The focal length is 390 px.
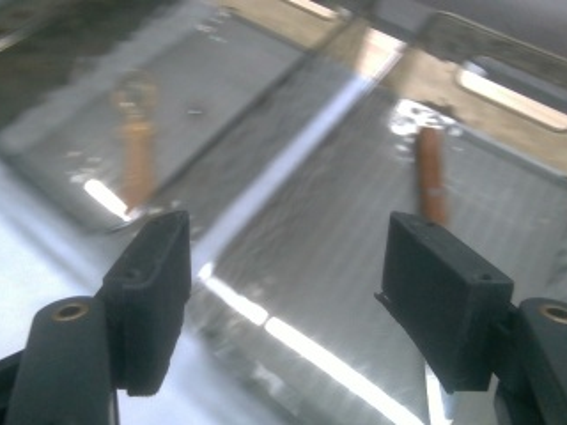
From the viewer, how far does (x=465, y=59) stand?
0.920ft

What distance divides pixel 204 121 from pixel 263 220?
14.3 centimetres

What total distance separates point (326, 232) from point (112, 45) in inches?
9.57

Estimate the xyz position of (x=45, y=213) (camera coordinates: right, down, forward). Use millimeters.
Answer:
(-159, 1, 243)

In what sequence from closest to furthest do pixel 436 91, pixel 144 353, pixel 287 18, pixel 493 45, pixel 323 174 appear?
1. pixel 144 353
2. pixel 323 174
3. pixel 493 45
4. pixel 436 91
5. pixel 287 18

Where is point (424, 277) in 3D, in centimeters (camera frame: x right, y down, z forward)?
(3.0, 1.4, 8.5)

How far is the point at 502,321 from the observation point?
7.3 centimetres

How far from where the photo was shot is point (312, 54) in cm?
23.8

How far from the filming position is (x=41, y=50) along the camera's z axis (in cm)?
31.5

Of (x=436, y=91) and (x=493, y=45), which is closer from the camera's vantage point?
(x=493, y=45)

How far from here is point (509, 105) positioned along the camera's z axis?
0.285 metres

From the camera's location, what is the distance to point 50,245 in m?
0.232

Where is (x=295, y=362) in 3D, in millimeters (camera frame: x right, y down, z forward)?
(6, 83, 213)

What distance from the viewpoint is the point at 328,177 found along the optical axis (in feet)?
0.852

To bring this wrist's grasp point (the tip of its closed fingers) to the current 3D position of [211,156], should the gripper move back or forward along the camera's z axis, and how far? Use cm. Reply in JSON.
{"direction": "forward", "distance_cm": 8.2}

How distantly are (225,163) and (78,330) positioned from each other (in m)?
0.162

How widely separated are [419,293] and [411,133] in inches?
9.62

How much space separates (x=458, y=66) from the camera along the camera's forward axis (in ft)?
0.940

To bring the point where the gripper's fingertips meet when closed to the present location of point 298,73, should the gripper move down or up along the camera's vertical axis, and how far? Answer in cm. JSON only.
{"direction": "up", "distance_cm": 9.3}

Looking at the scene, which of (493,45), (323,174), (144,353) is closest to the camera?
(144,353)

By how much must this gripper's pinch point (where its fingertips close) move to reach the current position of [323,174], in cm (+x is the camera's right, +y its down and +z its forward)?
(2.4, -3.2, 12.6)

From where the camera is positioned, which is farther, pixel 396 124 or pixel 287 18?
pixel 287 18

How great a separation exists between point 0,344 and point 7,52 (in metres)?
0.253

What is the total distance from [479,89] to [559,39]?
1654mm

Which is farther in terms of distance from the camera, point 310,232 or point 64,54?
point 64,54

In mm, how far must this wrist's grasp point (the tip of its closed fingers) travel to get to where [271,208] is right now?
73

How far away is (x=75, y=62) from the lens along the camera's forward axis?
31.0 centimetres
